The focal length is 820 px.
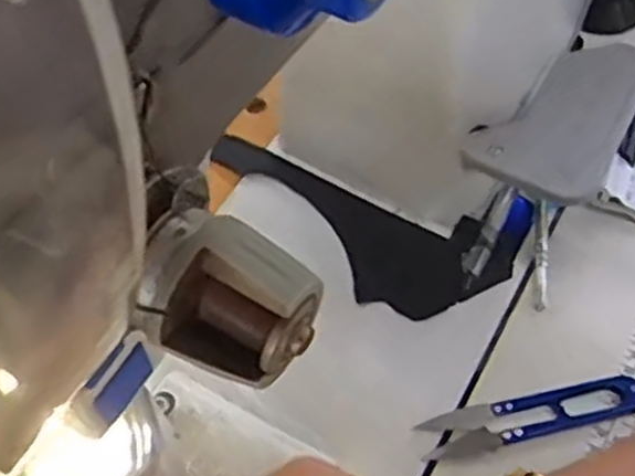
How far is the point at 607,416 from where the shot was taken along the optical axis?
1.374 ft

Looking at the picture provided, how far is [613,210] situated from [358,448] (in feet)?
0.704

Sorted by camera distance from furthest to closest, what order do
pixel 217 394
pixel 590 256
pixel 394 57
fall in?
1. pixel 590 256
2. pixel 217 394
3. pixel 394 57

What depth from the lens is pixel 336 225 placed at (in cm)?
49.9

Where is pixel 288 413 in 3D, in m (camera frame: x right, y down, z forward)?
(-0.015, 0.092, 0.433)

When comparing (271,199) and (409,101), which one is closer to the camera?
(409,101)

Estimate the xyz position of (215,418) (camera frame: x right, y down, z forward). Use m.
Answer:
(-0.052, 0.093, 0.429)

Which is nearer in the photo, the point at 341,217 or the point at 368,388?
the point at 368,388

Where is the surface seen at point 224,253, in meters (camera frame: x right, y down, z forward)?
(-0.012, 0.002, 0.113)

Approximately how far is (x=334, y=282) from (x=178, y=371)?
0.102 metres

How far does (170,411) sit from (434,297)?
15.5 cm

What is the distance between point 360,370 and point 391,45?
0.571 ft

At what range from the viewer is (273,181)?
51.1 cm

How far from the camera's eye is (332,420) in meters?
0.433

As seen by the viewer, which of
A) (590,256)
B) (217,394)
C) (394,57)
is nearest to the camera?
(394,57)

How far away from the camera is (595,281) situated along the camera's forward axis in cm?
47.3

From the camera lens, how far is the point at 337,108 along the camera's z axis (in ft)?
1.486

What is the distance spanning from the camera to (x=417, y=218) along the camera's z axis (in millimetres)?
502

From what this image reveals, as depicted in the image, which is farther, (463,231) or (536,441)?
(463,231)

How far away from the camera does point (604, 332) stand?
450 mm

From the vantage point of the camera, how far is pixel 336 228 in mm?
498

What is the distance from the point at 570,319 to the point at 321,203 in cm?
16.5

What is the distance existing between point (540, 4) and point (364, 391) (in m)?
0.248
